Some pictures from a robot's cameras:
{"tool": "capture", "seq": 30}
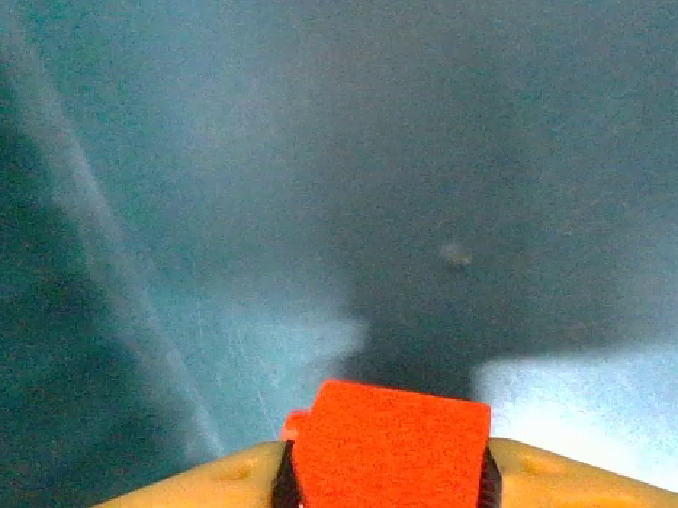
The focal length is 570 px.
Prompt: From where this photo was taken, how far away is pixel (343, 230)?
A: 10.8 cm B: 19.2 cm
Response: A: 10.8 cm

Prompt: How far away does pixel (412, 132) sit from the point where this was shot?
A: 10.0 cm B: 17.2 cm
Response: A: 10.0 cm

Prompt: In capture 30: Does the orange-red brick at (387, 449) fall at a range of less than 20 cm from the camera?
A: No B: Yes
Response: B: Yes

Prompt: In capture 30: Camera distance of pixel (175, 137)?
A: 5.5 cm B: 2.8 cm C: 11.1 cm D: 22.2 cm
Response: C: 11.1 cm

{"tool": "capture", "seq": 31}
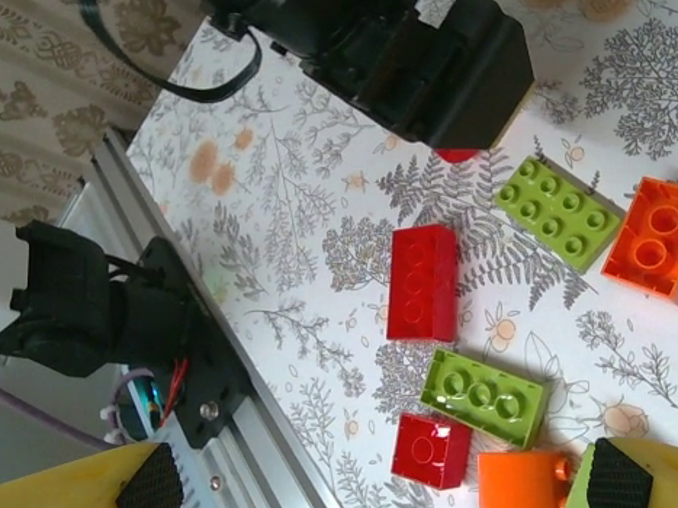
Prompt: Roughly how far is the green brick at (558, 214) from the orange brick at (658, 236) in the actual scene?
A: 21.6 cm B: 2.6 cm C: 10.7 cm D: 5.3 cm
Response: D: 5.3 cm

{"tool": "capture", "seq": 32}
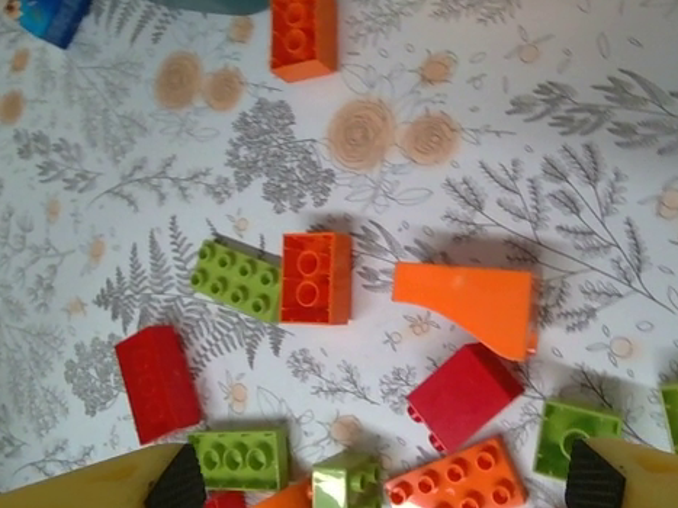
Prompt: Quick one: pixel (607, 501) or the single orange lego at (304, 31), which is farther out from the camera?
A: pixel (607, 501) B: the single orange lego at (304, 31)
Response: B: the single orange lego at (304, 31)

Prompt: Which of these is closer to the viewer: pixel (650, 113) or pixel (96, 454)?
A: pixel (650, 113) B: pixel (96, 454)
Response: A: pixel (650, 113)

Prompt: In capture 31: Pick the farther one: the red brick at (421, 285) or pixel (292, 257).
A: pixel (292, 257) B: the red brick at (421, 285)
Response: A: pixel (292, 257)

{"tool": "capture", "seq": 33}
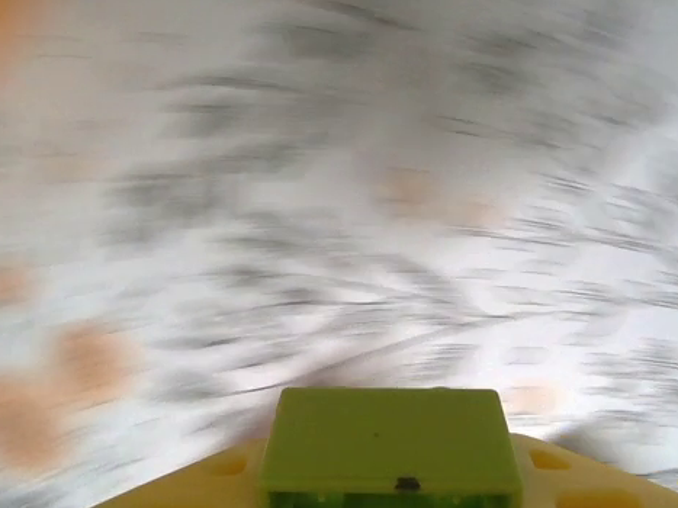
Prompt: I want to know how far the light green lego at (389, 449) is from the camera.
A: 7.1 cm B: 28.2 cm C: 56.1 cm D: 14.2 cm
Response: A: 7.1 cm

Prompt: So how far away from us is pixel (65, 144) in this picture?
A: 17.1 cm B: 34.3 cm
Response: A: 17.1 cm

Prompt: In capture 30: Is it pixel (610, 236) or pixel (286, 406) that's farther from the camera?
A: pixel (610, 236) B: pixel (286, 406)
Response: B: pixel (286, 406)

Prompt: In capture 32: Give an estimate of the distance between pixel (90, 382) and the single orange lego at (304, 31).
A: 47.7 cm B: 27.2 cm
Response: B: 27.2 cm

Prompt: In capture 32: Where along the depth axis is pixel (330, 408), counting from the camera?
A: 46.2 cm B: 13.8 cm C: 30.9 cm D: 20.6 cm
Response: C: 30.9 cm

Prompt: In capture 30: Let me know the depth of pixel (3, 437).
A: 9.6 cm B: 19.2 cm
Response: A: 9.6 cm

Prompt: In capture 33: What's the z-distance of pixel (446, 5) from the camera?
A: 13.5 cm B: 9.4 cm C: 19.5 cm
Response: A: 13.5 cm

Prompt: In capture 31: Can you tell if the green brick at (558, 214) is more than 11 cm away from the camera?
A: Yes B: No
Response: A: Yes

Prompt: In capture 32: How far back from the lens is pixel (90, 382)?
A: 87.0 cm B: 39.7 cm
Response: B: 39.7 cm

